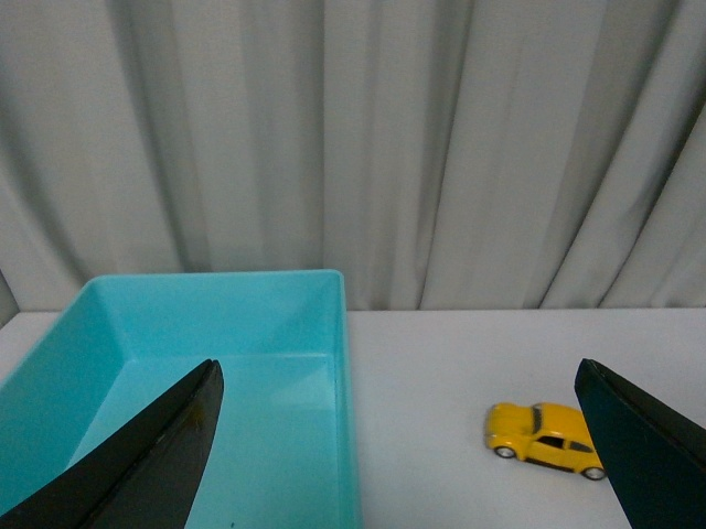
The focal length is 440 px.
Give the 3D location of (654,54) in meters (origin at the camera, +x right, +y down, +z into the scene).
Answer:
(0.273, -0.196, 0.394)

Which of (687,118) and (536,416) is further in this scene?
(687,118)

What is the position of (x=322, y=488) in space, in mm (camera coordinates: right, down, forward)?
(-23, 171, 344)

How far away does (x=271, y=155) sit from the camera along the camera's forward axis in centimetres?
42.3

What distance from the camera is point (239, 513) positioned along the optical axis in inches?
12.84

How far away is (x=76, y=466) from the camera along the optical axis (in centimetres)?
6.6

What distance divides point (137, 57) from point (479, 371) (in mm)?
442

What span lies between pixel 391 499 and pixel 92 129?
1.348ft

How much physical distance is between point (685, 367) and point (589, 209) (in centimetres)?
20.1

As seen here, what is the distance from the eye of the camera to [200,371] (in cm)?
9.0

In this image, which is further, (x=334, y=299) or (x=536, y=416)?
(x=334, y=299)

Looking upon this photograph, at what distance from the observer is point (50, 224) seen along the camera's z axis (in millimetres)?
463

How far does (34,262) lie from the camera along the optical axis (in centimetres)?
48.6

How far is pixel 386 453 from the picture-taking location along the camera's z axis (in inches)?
14.88

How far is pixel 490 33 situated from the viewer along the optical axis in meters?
0.361

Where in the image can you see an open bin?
(221, 315)

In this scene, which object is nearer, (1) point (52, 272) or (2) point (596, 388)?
(2) point (596, 388)

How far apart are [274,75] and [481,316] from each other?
0.357 m
